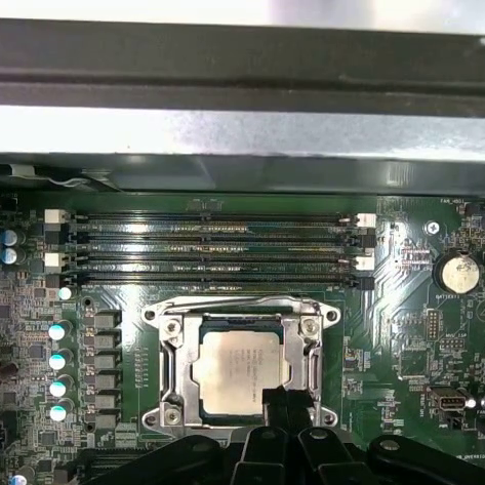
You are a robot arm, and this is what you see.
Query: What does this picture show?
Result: A black gripper reaches over a green computer motherboard with a processor in a metal-framed socket, a row of long memory slots, a round coin battery and many small components, with metal case parts across the top.
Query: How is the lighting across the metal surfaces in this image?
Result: Bright, with some glare
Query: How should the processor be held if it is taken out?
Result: Gently, by its edges
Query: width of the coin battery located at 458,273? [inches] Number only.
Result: 1.0
